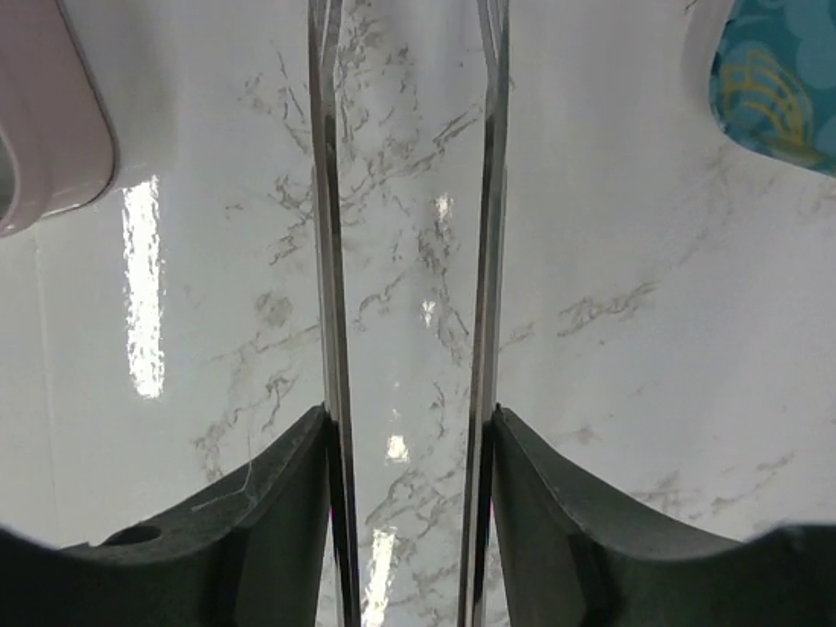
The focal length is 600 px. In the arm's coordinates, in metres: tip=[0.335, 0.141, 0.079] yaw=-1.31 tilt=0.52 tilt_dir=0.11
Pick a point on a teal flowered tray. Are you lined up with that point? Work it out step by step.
Teal flowered tray: at (810, 60)
Going straight down, the gripper lands at: (393, 325)
Gap right in the picture ~ 0.139 m
Gap up in the picture ~ 0.089 m
Picture right, in the arm's axes = (cos(yaw), sin(yaw)) = (cos(-1.31), sin(-1.31)) = (0.258, -0.966)
Picture up, in the arm's axes = (-sin(yaw), cos(yaw)) = (0.966, 0.258)
Move = gap right * picture right + gap up * picture up = 0.139 * (0.258, -0.966) + 0.089 * (0.966, 0.258) = (0.122, -0.111) m
Target = tip + move = (0.335, 0.141) + (0.122, -0.111) = (0.457, 0.030) m
Length of the move = sqrt(0.122**2 + (-0.111)**2) = 0.165 m
Lined up (within 0.02 m)? 0.165 >= 0.02, so no
